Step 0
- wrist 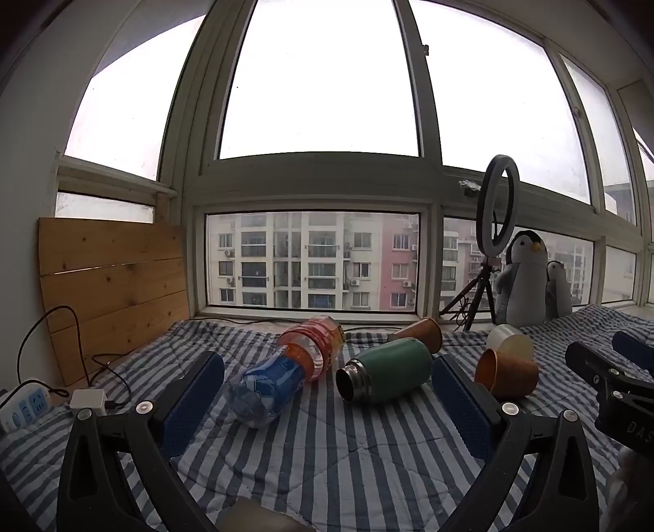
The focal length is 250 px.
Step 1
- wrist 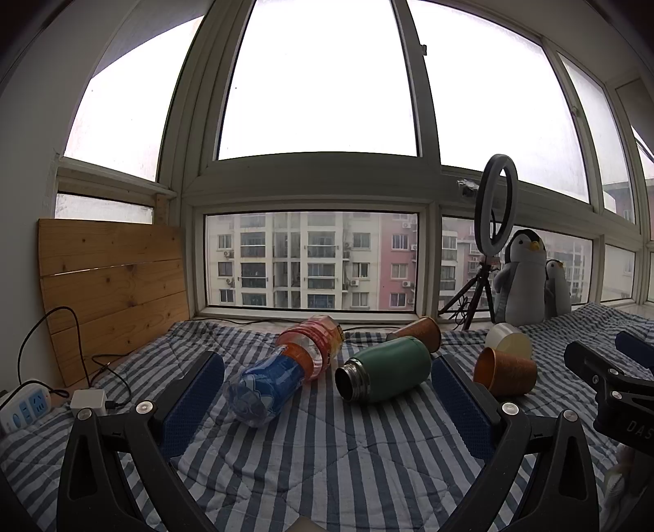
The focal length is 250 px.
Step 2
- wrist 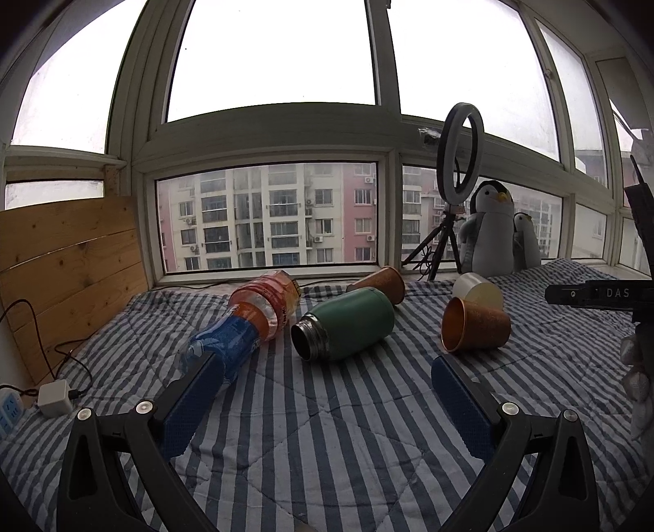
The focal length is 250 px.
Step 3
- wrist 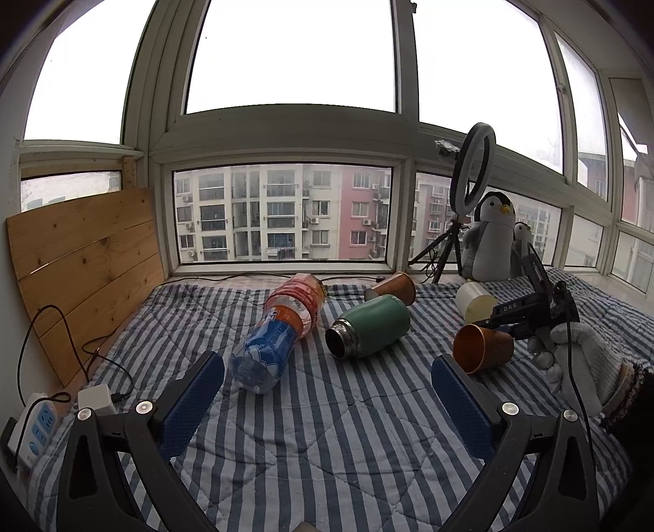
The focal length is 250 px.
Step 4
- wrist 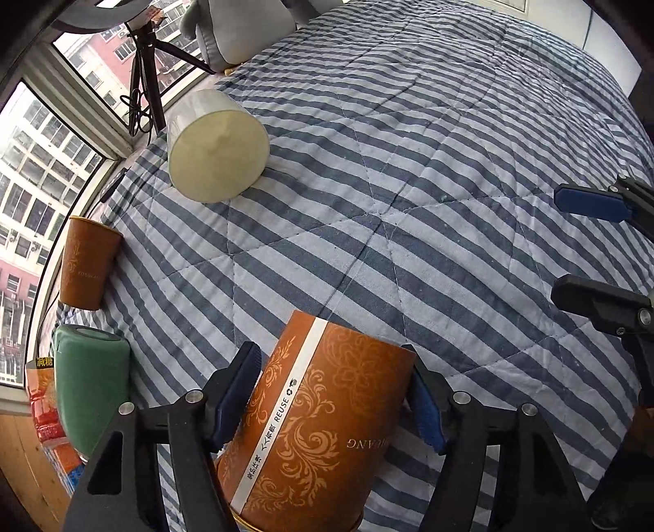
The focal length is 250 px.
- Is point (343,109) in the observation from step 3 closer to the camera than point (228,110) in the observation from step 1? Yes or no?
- Yes.
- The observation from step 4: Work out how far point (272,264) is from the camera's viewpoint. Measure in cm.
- 15.7 cm.
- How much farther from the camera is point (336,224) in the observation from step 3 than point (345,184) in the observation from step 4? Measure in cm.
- 54.5 cm.
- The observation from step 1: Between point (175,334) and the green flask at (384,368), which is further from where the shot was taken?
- Point (175,334).
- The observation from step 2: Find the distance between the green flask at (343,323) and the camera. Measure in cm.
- 28.2 cm.
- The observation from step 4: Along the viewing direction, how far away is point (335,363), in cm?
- 7.6 cm.
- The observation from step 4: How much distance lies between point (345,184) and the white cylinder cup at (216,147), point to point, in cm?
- 9.1 cm.
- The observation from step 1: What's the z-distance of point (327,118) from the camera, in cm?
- 61.0 cm.
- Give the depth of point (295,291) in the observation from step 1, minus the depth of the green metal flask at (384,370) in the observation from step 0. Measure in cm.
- 43.5 cm.
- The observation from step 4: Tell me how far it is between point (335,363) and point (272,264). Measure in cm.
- 9.6 cm.
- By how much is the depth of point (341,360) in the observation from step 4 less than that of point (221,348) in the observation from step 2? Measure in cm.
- 14.8 cm.
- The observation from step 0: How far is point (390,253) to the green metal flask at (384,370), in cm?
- 45.6 cm.
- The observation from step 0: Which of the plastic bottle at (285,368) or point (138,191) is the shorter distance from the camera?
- The plastic bottle at (285,368).
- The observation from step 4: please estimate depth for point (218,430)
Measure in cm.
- 6.1 cm.
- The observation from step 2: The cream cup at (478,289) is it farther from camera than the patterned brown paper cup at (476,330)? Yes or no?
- Yes.
